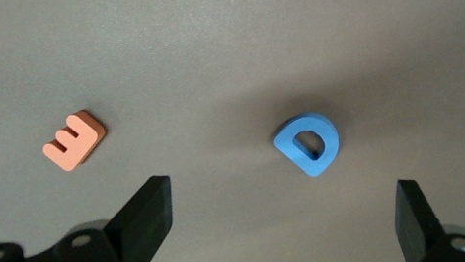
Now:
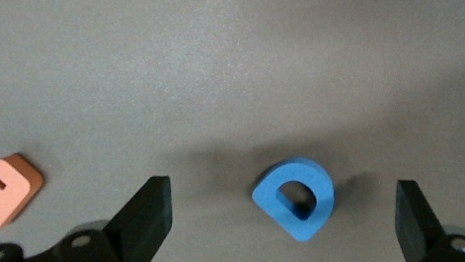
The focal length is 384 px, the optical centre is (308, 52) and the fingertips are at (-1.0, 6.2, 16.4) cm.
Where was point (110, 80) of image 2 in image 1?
[156, 51]
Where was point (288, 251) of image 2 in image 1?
[303, 184]
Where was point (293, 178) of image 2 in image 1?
[306, 128]
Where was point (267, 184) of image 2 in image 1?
[285, 133]
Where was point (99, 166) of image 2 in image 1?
[149, 120]
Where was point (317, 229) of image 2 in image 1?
[326, 167]
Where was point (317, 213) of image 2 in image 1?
[325, 154]
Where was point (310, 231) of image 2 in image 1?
[320, 168]
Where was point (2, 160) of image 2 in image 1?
[73, 115]
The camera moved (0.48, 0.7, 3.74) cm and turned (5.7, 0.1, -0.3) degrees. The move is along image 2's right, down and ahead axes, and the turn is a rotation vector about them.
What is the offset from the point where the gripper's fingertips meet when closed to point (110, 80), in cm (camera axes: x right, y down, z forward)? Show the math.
Match in image 1: (156, 51)
Lens distortion: small
Corrected for the turn = (156, 51) rotated by (-5.7, -0.1, 0.3) degrees = (154, 89)
Parallax in x = 154 - 110 = 44 px
Pixels from centre = 154 - 308 = -154 px
Depth = (focal length * move right - pixels from centre * move ahead) / parallax = (384 * 0.48 - (-154) * 3.74) / 44 = (184.32 - (-575.96)) / 44 = 760.28 / 44 = 17.3 cm
Right of the camera = (x - centre x) * depth / focal length = (110 - 308) * 17.3 / 384 = -8.9 cm
Down from the camera = (y - centre y) * depth / focal length = (80 - 52) * 17.3 / 384 = 1.3 cm
From the fingertips = (right, down, depth) - fingertips = (-8.9, 1.3, 17.3) - (-1.0, 6.2, 16.4) = (-7.9, -4.9, 0.9) cm
Would closing now pinch that exact spot? no
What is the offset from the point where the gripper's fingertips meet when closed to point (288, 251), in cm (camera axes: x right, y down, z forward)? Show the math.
Match in image 1: (303, 184)
Lens distortion: small
Corrected for the turn = (303, 184) rotated by (-5.7, -0.1, 0.3) degrees = (301, 228)
Parallax in y = 228 - 251 = -23 px
Pixels from centre = 228 - 52 = 176 px
Depth = (focal length * move down - pixels from centre * move ahead) / parallax = (384 * 0.7 - 176 * 3.74) / (-23) = (268.8 - 658.24) / (-23) = -389.44 / (-23) = 16.9 cm
Right of the camera = (x - centre x) * depth / focal length = (288 - 308) * 16.9 / 384 = -0.9 cm
Down from the camera = (y - centre y) * depth / focal length = (251 - 52) * 16.9 / 384 = 8.8 cm
From the fingertips = (right, down, depth) - fingertips = (-0.9, 8.8, 16.9) - (-1.0, 6.2, 16.4) = (0.1, 2.6, 0.5) cm
Would closing now pinch that exact spot? no
